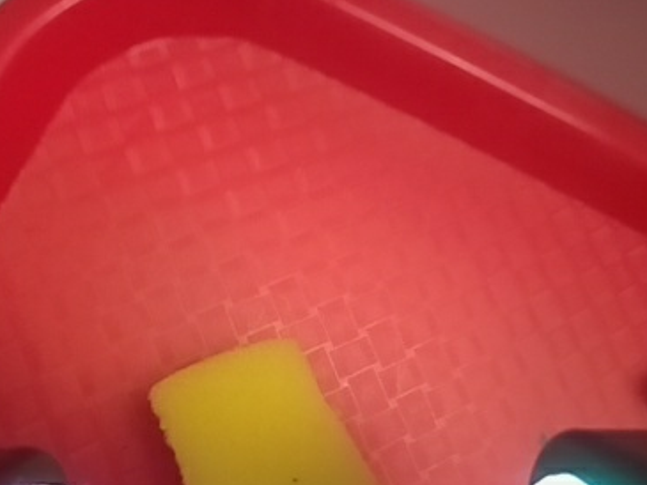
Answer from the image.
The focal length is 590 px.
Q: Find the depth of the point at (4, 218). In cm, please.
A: 11.4 centimeters.
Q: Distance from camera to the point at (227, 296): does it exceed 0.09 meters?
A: Yes.
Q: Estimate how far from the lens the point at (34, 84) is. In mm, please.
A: 114 millimeters.
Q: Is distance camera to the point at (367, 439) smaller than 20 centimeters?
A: Yes.
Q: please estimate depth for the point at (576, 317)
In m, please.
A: 0.137 meters.
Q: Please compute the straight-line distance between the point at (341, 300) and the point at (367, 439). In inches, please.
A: 1.2 inches.
